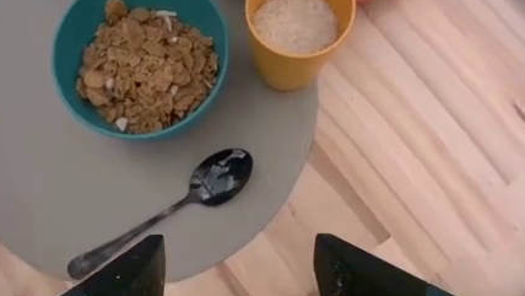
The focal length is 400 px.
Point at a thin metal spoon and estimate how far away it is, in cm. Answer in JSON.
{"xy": [222, 173], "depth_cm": 35.3}
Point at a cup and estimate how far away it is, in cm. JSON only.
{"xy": [290, 69], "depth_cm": 32.0}
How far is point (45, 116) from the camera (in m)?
0.40
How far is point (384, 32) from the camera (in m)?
0.39
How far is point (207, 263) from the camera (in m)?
0.37
